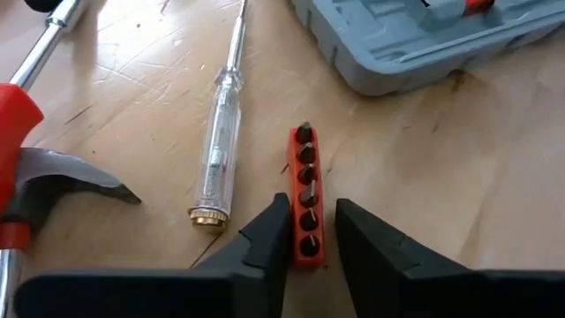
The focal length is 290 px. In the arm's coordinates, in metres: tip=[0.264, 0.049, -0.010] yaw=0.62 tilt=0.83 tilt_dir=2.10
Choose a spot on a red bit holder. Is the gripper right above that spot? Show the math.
Red bit holder: pixel (307, 196)
Where the gripper would land: (311, 211)
Gap right in the picture ≈ -0.004 m
Gap up in the picture ≈ 0.002 m
Picture right, in the arm's axes = (cos(yaw), sin(yaw)) = (cos(0.62), sin(0.62)) = (0.814, 0.581)
Picture up, in the arm's axes = (-sin(yaw), cos(yaw)) = (-0.581, 0.814)
Move = gap right × picture right + gap up × picture up = -0.004 × (0.814, 0.581) + 0.002 × (-0.581, 0.814) = (-0.004, -0.001) m
New position = tip + move = (0.264, 0.049) + (-0.004, -0.001) = (0.260, 0.048) m
Length of the move = √((-0.004)² + (-0.001)²) = 0.004 m
Lined up (within 0.02 m)? 0.004 < 0.02, so yes
